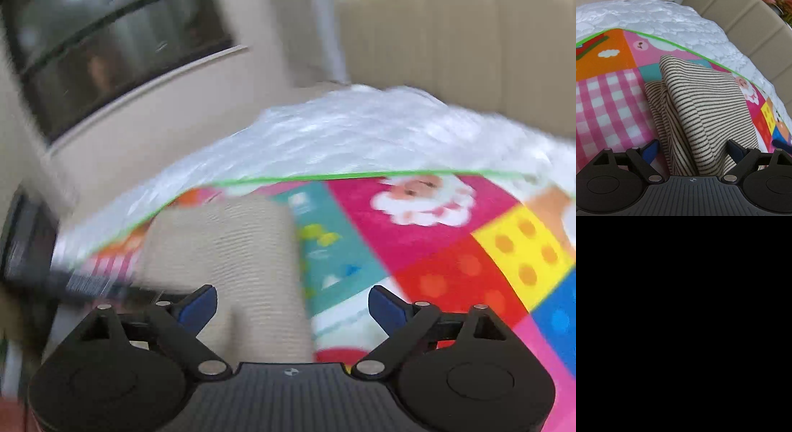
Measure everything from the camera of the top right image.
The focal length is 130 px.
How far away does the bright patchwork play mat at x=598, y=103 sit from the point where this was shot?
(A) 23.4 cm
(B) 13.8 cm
(B) 13.8 cm
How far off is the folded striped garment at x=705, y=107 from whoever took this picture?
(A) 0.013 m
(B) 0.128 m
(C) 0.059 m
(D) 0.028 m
(B) 0.128 m
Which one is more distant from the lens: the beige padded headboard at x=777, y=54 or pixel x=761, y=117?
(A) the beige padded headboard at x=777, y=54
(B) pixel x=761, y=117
(A) the beige padded headboard at x=777, y=54
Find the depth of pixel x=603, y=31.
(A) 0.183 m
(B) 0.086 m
(A) 0.183 m
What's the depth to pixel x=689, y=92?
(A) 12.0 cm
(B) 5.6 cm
(A) 12.0 cm
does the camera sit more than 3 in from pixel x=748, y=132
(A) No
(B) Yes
(B) Yes
